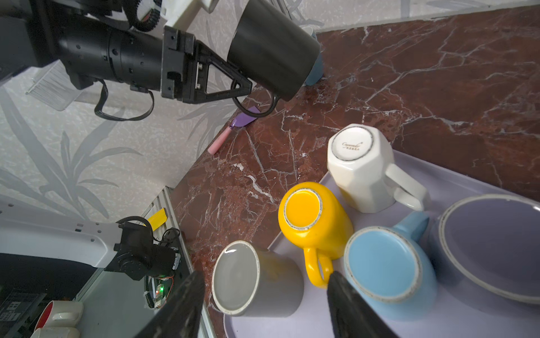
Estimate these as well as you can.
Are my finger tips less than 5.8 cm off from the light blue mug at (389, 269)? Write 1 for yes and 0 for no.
0

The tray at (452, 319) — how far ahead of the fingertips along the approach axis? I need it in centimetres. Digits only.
4

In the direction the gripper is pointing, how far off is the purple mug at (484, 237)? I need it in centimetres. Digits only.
5

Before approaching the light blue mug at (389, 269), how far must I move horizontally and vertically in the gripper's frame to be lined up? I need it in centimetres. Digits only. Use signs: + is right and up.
(11, -5)

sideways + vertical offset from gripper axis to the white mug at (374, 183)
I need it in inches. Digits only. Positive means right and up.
(5, -1)

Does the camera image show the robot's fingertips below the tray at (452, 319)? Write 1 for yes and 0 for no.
0

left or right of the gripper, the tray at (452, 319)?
right

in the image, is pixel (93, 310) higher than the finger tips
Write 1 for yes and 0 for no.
0

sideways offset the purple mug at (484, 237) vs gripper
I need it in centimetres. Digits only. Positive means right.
18

